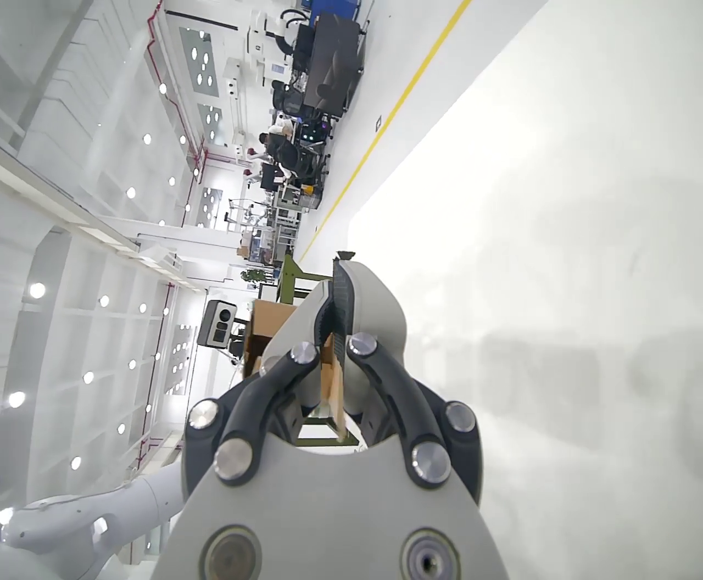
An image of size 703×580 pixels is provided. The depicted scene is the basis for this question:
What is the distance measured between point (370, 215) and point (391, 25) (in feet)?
8.479

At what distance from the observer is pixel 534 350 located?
0.241m

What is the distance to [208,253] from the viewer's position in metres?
5.024

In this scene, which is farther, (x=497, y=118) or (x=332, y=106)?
(x=332, y=106)

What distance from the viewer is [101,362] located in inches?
175.35

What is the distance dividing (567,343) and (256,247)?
5.387 metres

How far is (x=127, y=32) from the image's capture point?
12.028ft

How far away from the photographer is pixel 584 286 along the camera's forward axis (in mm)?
205

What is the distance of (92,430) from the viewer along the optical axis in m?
4.178

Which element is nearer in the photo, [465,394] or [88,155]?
[465,394]

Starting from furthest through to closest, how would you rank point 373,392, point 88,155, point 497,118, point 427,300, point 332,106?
point 88,155
point 332,106
point 427,300
point 497,118
point 373,392

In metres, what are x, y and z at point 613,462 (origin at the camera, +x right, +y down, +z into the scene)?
(0.194, 0.130, 0.168)

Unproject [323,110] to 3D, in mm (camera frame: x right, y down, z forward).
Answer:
(-268, -2001, 2963)

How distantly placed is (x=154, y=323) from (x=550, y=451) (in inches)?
296.06

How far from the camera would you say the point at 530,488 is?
22.6 cm

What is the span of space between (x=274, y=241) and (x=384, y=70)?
3615 mm

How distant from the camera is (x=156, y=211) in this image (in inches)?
213.90

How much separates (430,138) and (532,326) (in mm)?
353

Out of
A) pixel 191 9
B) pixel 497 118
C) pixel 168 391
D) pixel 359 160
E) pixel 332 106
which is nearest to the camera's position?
pixel 497 118

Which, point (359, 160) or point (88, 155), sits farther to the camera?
point (88, 155)

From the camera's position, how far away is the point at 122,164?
14.086 ft

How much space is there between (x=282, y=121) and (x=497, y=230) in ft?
14.118

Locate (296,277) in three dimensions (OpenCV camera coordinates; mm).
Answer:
(-206, -21, 1069)
